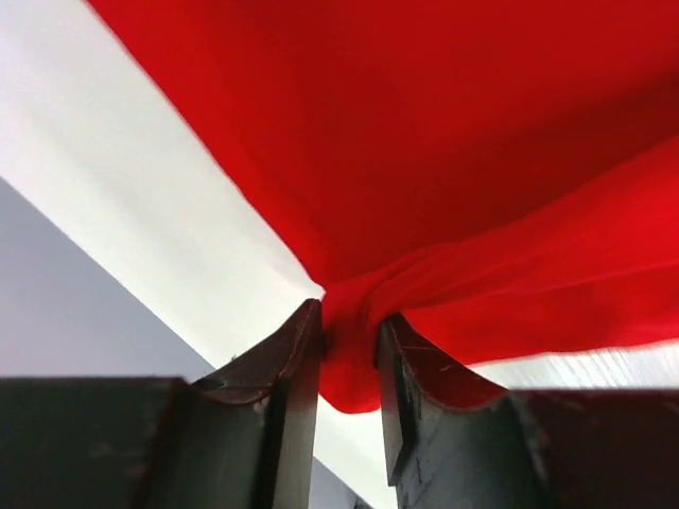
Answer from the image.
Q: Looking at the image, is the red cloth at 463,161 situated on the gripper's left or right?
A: Right
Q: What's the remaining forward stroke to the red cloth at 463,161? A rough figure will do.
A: 3cm
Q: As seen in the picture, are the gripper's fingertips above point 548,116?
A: No
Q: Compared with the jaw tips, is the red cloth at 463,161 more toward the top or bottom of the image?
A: Top
